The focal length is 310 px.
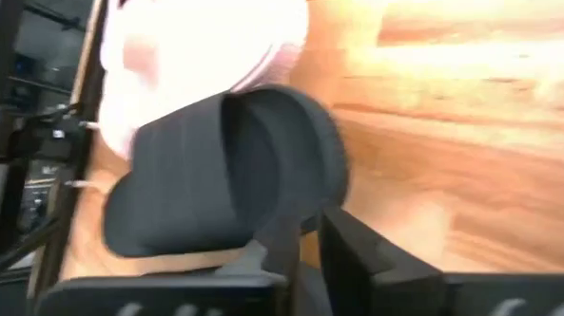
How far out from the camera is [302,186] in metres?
0.156

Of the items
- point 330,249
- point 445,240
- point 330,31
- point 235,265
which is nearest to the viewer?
point 235,265

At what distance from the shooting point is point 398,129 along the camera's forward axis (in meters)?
0.201

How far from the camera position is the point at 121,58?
0.796ft

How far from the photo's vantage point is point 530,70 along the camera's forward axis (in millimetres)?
160

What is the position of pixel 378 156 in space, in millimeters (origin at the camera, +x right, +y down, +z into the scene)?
(64, -1, 207)

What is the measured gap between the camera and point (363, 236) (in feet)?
0.248

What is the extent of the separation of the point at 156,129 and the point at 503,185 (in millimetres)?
198

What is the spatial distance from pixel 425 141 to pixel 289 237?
0.146 meters

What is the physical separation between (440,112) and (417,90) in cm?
2.1

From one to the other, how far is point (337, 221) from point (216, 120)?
0.109 m

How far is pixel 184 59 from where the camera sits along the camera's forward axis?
9.04 inches

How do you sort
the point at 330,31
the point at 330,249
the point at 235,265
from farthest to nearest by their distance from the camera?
1. the point at 330,31
2. the point at 330,249
3. the point at 235,265

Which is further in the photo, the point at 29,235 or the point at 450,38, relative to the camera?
the point at 29,235

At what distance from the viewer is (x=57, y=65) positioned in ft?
9.668

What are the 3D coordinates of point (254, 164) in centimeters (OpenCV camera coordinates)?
(-1.6, 0.4, 17.6)

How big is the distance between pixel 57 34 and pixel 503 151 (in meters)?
3.860

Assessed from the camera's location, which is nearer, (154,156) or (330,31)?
(154,156)

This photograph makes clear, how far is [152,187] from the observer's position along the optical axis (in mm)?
180

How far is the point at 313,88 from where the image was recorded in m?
0.249

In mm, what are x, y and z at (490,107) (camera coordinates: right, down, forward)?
(115, -28, 169)

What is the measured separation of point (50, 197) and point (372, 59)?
0.664 m

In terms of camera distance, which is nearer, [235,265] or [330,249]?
[235,265]
